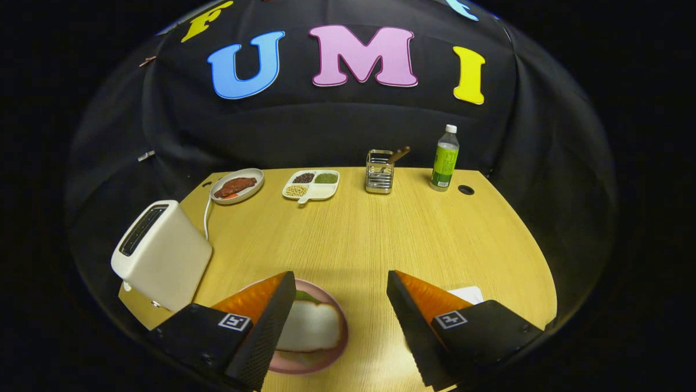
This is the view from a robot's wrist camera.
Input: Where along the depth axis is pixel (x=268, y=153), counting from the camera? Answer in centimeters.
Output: 68.2 cm.
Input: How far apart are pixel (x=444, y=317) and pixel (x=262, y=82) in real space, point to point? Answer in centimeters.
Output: 75.5 cm.
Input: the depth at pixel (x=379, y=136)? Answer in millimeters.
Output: 630 mm.
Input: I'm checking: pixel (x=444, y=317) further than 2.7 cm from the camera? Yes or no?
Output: Yes.
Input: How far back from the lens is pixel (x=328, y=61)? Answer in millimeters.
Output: 457 mm.
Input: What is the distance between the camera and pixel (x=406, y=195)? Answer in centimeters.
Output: 49.6 cm.
